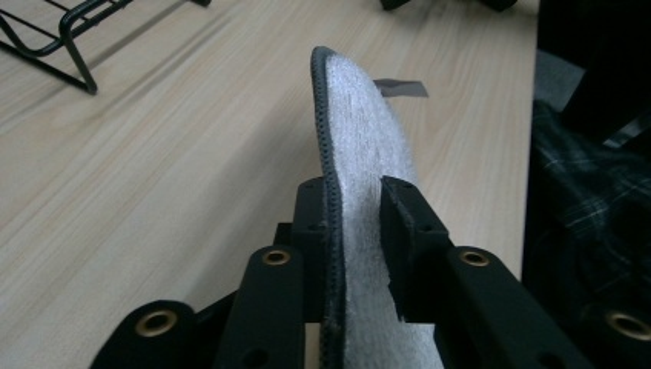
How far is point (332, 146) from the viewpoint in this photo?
112mm

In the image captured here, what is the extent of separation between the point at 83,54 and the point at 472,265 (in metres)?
0.228

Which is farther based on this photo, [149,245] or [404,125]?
[404,125]

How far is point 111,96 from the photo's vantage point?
18.0 cm

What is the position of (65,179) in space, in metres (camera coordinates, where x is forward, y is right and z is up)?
(0.152, -0.119, 0.002)

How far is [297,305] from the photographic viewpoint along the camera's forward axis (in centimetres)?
5.7

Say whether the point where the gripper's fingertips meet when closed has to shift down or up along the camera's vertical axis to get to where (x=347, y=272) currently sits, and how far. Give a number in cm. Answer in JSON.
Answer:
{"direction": "down", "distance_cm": 1.7}

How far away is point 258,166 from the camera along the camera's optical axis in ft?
0.581

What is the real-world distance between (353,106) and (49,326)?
0.471 ft

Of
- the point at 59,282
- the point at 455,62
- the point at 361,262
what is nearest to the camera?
the point at 361,262

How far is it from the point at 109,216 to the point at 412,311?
13.6 cm

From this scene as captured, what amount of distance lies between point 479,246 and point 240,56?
7.38 inches

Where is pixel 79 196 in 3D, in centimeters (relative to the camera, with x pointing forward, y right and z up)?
(14.9, -11.1, -0.6)

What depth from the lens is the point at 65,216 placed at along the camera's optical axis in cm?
14.4

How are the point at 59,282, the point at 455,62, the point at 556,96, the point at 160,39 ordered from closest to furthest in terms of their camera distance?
the point at 59,282, the point at 160,39, the point at 455,62, the point at 556,96

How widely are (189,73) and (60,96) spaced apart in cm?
6.7

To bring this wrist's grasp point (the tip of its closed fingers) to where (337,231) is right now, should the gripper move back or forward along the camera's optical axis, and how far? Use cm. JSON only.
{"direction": "back", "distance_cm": 2.3}

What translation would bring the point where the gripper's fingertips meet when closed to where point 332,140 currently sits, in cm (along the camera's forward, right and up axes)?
(0.1, -0.8, 2.1)

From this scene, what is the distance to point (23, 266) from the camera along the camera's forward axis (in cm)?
13.1

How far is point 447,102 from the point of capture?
0.782 ft

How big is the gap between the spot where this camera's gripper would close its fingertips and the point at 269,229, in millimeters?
62

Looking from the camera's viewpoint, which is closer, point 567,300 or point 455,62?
point 567,300

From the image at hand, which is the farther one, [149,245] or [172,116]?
[172,116]

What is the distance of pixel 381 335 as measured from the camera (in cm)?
8.9

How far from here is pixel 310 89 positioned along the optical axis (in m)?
0.215

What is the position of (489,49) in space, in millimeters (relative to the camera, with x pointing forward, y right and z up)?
(287, 144, 116)
